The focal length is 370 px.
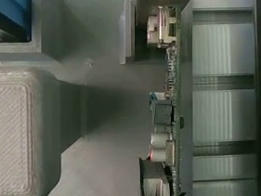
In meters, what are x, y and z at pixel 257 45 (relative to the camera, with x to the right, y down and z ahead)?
(0.071, -0.029, 0.201)

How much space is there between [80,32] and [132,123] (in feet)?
0.201

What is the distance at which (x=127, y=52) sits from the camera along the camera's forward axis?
17.6 centimetres

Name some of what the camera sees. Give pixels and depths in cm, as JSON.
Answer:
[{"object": "gpu", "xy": [166, 109], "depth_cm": 15.0}]

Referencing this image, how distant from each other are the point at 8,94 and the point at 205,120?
16.3 centimetres

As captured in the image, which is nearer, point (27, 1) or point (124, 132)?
point (27, 1)

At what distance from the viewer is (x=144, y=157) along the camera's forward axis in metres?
0.215

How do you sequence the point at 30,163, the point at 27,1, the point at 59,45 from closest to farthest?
the point at 30,163 → the point at 27,1 → the point at 59,45

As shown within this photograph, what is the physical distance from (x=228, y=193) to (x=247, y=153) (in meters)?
0.027

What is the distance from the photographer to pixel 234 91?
0.219 meters

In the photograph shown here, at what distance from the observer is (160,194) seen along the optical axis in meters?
0.143

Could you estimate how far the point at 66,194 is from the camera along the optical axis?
0.705 feet

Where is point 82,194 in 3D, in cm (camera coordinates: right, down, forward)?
(-2.8, 5.7, 21.5)

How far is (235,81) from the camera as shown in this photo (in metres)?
0.219

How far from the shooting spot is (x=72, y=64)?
213 mm

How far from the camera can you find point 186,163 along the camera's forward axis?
21.5 centimetres

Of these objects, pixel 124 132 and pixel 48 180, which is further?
pixel 124 132

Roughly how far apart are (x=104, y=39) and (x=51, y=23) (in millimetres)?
34
